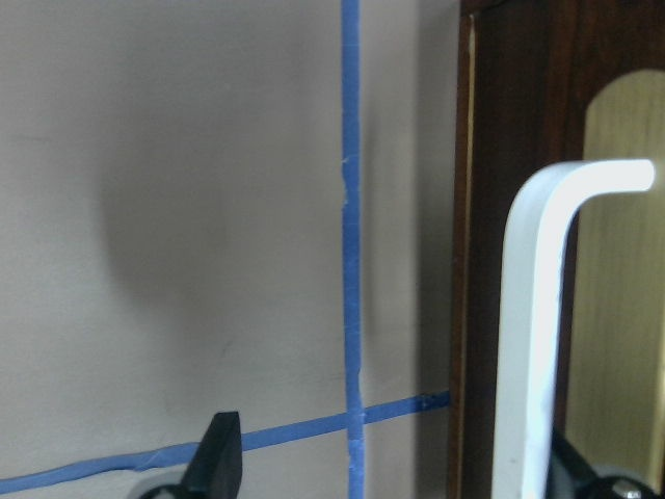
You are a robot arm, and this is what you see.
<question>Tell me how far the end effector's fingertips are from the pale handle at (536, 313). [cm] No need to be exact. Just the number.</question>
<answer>7</answer>
